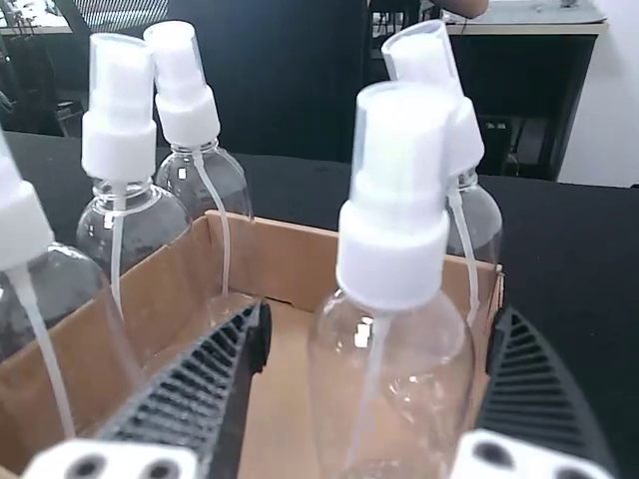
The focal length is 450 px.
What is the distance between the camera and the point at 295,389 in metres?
0.229

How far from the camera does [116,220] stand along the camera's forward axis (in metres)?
0.160

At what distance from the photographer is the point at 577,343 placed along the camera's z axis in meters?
0.243

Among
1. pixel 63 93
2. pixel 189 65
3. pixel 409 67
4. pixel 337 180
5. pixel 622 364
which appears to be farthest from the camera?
pixel 63 93

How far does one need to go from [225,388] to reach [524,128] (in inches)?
67.71

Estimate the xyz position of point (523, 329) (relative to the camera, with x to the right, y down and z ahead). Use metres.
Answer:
(0.050, 0.022, 0.108)

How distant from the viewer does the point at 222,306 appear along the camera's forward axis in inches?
9.58

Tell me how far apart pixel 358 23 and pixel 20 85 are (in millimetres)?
1777

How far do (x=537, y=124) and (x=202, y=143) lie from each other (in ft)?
5.344

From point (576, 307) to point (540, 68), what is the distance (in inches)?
57.32

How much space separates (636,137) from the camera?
139.8cm

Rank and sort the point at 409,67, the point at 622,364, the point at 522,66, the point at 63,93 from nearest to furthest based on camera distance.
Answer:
the point at 409,67
the point at 622,364
the point at 522,66
the point at 63,93

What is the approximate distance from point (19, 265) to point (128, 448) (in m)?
0.071

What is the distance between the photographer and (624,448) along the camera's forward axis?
0.191 m

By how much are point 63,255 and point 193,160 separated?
0.075 metres

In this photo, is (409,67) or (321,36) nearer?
(409,67)

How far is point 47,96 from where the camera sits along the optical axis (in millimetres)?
1910

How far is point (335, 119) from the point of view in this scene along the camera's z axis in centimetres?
75.4

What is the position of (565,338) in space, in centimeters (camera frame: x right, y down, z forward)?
(13.7, 5.6, 24.6)

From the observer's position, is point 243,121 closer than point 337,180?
No

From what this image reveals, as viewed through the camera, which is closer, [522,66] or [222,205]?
[222,205]

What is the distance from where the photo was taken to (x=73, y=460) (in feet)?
0.240

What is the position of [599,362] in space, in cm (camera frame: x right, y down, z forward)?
(14.6, 6.5, 23.2)
